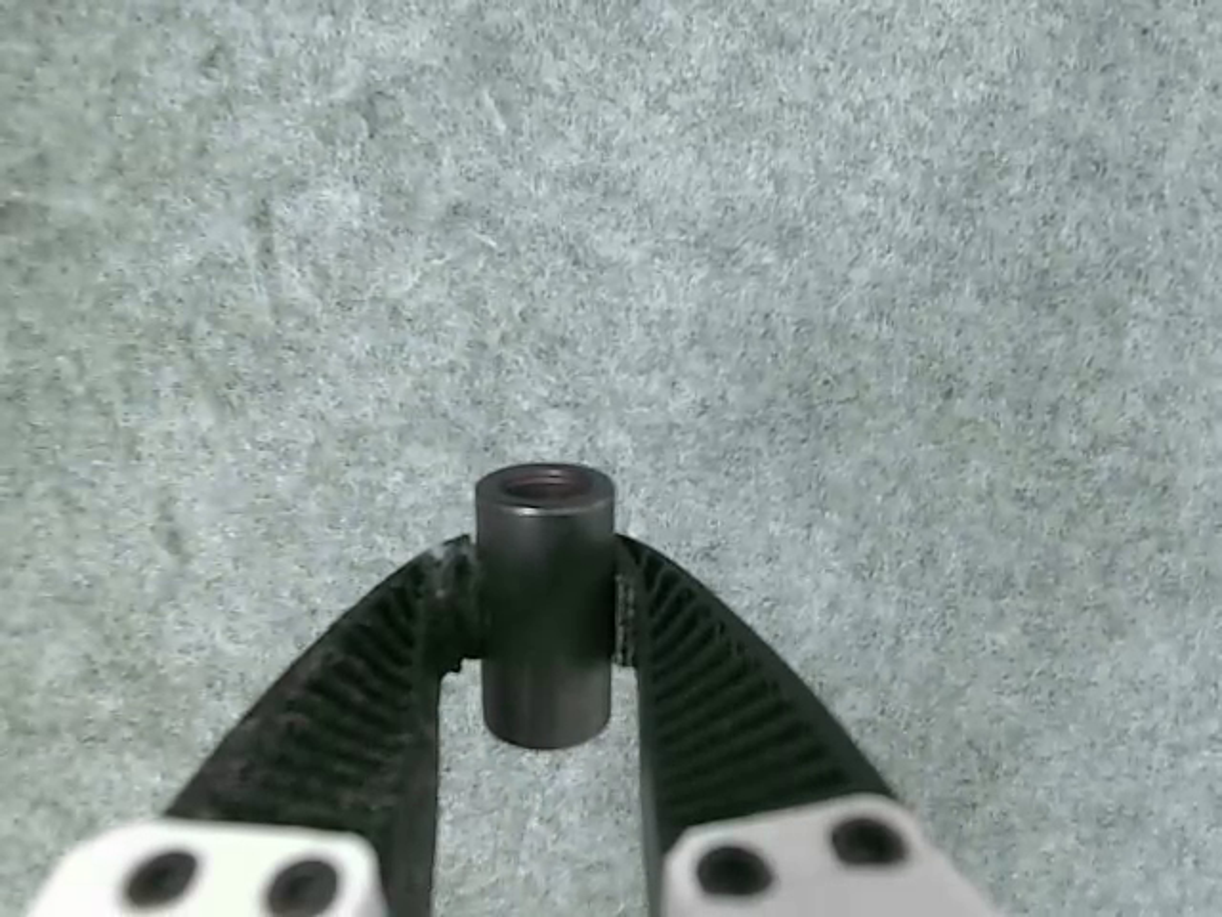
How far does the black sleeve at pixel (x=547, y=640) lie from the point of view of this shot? 12.5 cm
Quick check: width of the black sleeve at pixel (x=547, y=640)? 1.9 cm
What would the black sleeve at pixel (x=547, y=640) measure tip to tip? 4.3 cm
